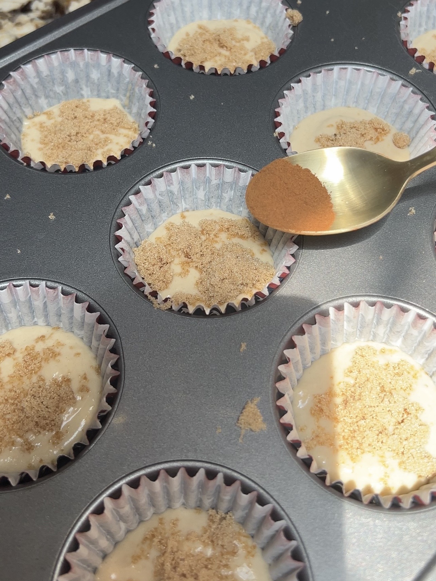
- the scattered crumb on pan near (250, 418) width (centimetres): 0.9
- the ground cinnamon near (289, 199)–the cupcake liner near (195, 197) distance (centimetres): 4.5
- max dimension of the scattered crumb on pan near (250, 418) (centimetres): 1.5
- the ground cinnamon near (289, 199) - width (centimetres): 3.3
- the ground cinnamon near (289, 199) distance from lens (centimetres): 28.3
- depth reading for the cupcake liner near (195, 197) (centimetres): 31.1
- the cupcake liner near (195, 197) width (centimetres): 6.7
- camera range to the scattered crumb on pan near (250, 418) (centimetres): 25.5
